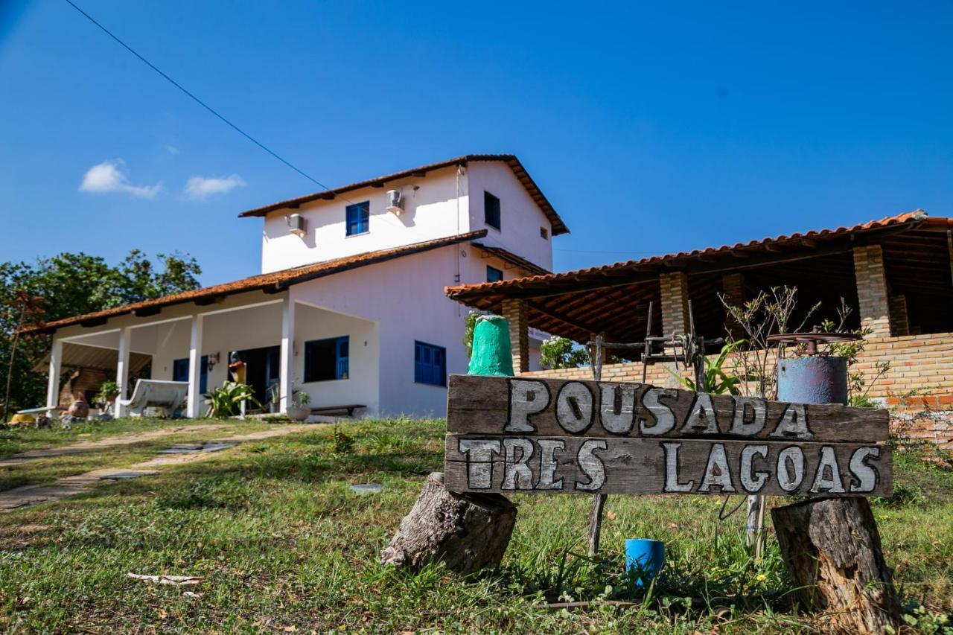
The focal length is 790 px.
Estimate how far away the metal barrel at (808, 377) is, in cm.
443.8
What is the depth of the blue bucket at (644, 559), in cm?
462.1
